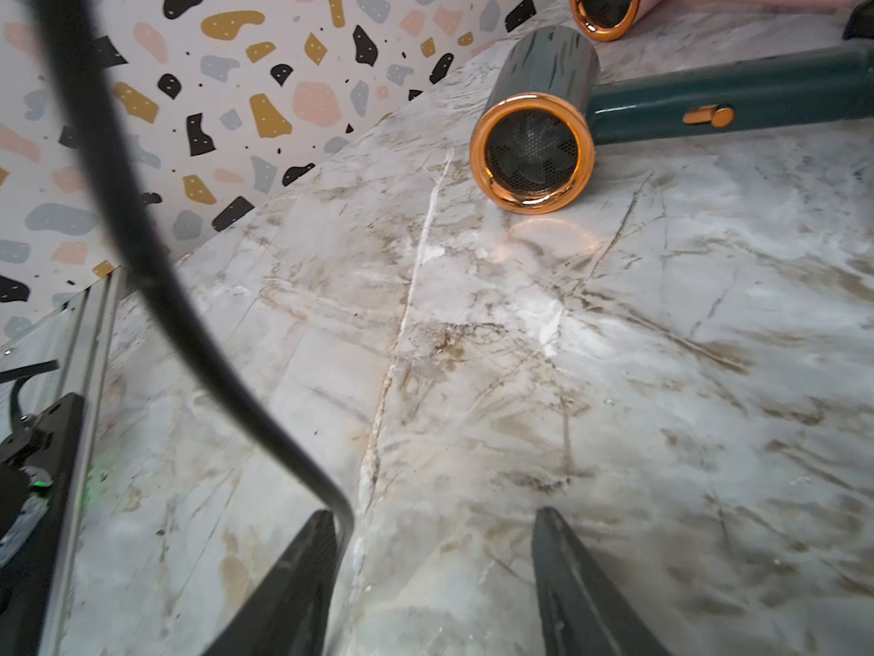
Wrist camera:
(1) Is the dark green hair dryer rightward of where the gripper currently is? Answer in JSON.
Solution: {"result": true}
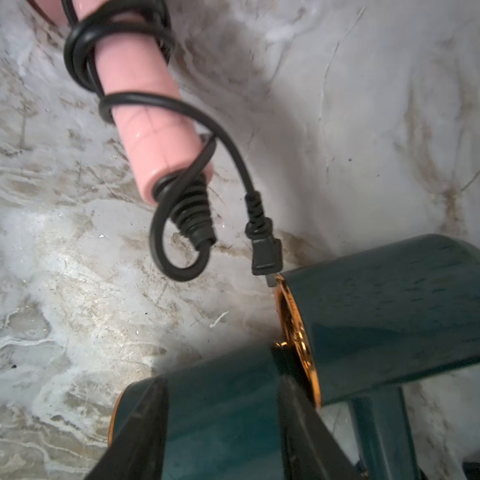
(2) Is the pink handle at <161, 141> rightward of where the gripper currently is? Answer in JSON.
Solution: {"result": false}
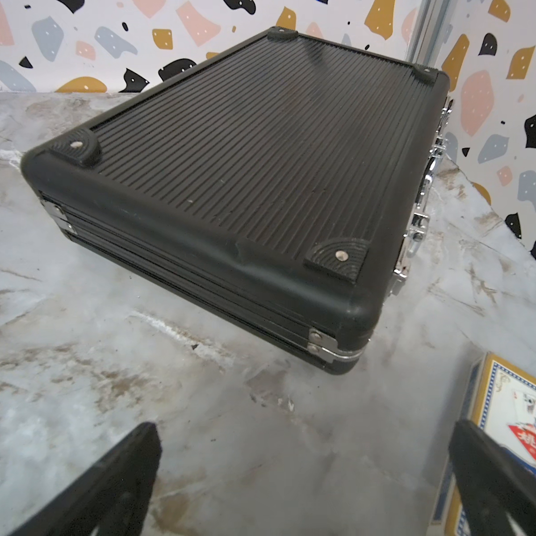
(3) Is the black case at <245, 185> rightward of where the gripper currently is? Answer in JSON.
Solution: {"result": false}
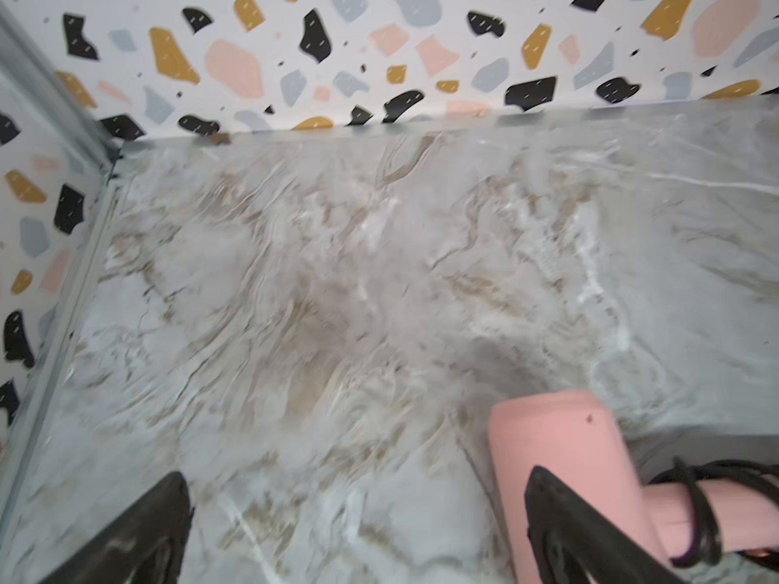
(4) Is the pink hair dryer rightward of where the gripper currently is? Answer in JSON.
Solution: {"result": true}
